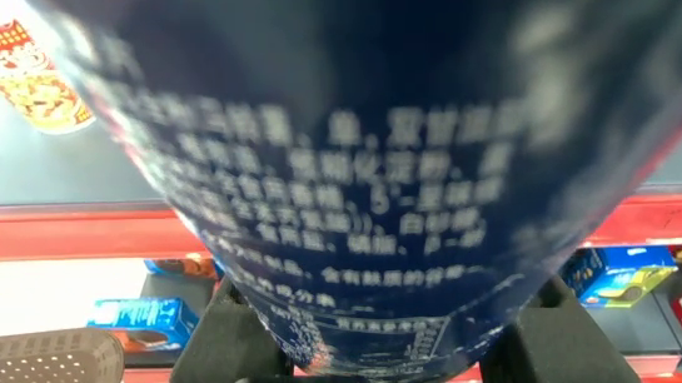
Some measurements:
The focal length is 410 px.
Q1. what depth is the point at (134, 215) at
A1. About 29.6 cm.

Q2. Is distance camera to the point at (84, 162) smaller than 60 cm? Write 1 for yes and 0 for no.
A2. 1

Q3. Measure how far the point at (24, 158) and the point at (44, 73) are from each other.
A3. Around 7.3 cm, point to point.

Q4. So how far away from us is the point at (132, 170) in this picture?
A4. Depth: 32.3 cm.

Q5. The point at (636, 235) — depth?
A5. It's roughly 30.1 cm from the lens.

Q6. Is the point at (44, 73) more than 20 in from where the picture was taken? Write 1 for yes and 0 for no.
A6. 0

